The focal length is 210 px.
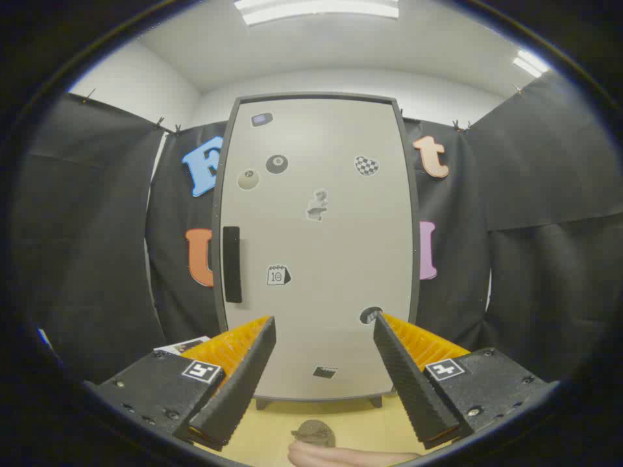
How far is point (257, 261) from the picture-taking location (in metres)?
0.37

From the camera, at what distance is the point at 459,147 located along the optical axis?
0.91 meters

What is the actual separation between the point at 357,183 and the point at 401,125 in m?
0.21

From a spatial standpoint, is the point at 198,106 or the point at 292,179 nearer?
the point at 292,179

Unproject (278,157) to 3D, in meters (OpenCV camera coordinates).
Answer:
(-0.068, -0.174, 0.391)

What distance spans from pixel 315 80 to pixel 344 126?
1.76 metres

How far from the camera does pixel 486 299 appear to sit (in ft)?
2.57

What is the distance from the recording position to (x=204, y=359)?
7.3 centimetres

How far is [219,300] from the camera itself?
37.6 centimetres

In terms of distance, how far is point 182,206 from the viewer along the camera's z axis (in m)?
0.94

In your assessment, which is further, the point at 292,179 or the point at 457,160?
the point at 457,160

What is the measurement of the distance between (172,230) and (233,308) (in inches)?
31.36

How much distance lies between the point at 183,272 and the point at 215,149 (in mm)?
773

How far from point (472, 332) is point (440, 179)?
1011 millimetres

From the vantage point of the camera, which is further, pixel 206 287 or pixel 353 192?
pixel 206 287

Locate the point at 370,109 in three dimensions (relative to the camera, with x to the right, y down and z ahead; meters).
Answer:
(0.135, -0.338, 0.394)

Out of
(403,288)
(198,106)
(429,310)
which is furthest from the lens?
(198,106)

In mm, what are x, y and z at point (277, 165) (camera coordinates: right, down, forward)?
(-68, -155, 389)

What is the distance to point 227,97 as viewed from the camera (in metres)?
1.53

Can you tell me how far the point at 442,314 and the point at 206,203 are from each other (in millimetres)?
1367

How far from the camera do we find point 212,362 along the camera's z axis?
7.2cm

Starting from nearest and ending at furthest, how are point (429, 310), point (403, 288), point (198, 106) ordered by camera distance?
point (403, 288)
point (429, 310)
point (198, 106)

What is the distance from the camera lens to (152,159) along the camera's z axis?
87.3cm
